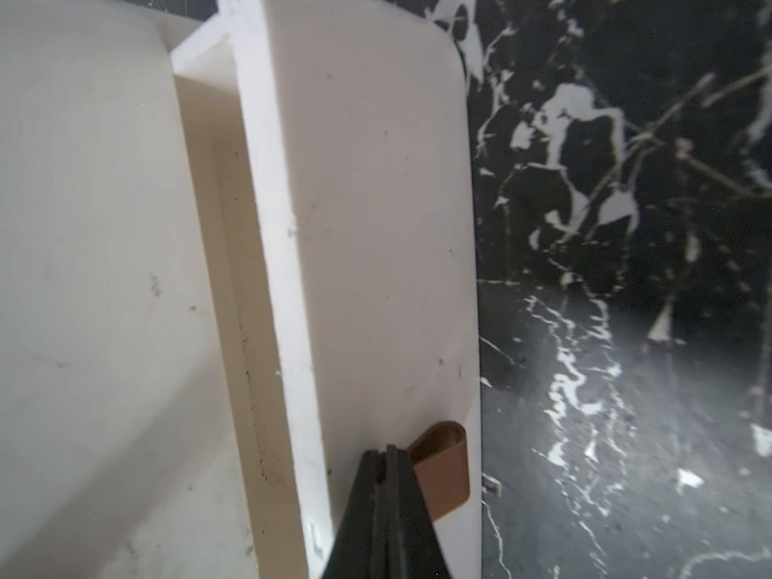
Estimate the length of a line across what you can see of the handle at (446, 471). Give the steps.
Physical size ~ 2.6 cm
Edge pixels: (430, 426), (459, 506)
Apparent size = sqrt((459 - 430)**2 + (506 - 426)**2) = 85 px
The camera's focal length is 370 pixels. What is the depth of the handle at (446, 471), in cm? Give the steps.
Depth = focal length * physical size / apparent size = 370 * 2.6 / 85 = 11.3 cm
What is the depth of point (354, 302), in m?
0.091
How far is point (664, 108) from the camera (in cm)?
9.2
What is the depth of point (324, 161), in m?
0.083
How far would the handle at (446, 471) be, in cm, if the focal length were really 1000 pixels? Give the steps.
Depth = focal length * physical size / apparent size = 1000 * 2.6 / 85 = 30.6 cm
